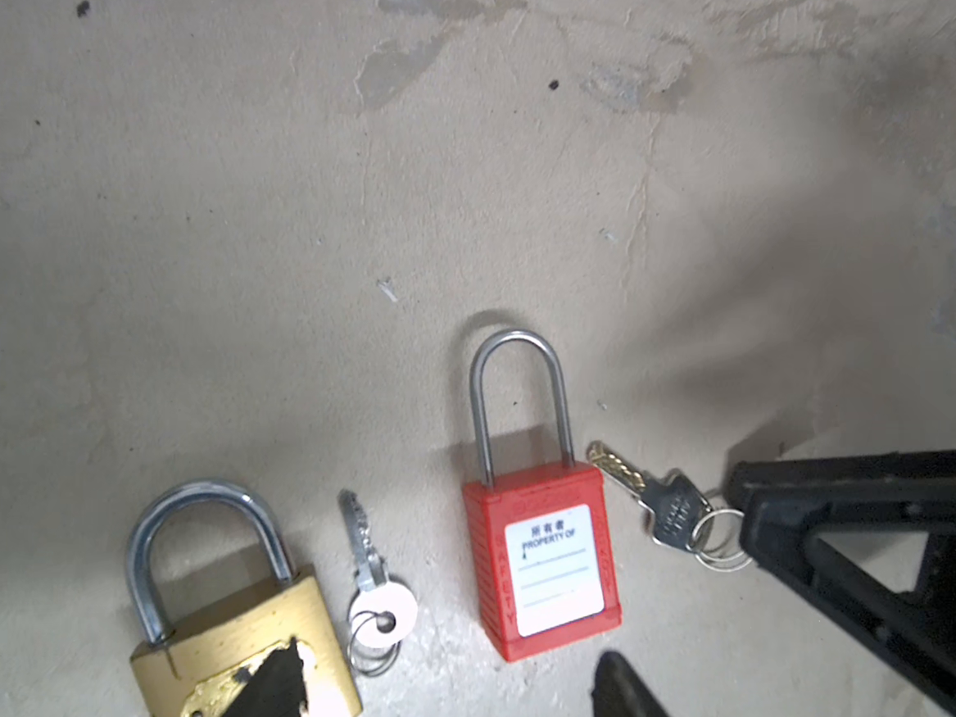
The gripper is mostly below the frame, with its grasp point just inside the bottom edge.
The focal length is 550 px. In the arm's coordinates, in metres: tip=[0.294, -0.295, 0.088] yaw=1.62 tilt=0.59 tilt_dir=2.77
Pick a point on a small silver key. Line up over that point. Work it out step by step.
Small silver key: pixel (374, 578)
Spot straight below the gripper: (378, 570)
Gap right in the image ≈ -0.001 m
Gap up in the image ≈ -0.002 m
Image right, in the arm's axes = (cos(yaw), sin(yaw)) = (cos(1.62), sin(1.62)) = (-0.049, 0.999)
Image up, in the arm's axes = (-sin(yaw), cos(yaw)) = (-0.999, -0.049)
Move = gap right × image right + gap up × image up = -0.001 × (-0.049, 0.999) + (-0.002) × (-0.999, -0.049) = (0.002, -0.001) m
Target = tip + move = (0.294, -0.295) + (0.002, -0.001) = (0.296, -0.296) m
Distance to move = √(0.002² + (-0.001)²) = 0.002 m
Lined up before the move (within 0.02 m)? 0.002 < 0.02, so yes
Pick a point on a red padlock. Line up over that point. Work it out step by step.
Red padlock: pixel (542, 569)
Spot straight below the gripper: (378, 570)
Gap right in the image ≈ 0.044 m
Gap up in the image ≈ 0.002 m
Image right, in the arm's axes = (cos(yaw), sin(yaw)) = (cos(1.62), sin(1.62)) = (-0.049, 0.999)
Image up, in the arm's axes = (-sin(yaw), cos(yaw)) = (-0.999, -0.049)
Move = gap right × image right + gap up × image up = 0.044 × (-0.049, 0.999) + 0.002 × (-0.999, -0.049) = (-0.004, 0.044) m
Target = tip + move = (0.294, -0.295) + (-0.004, 0.044) = (0.290, -0.251) m
Distance to move = √((-0.004)² + 0.044²) = 0.044 m
Lined up before the move (within 0.02 m)? 0.044 ≥ 0.02, so no
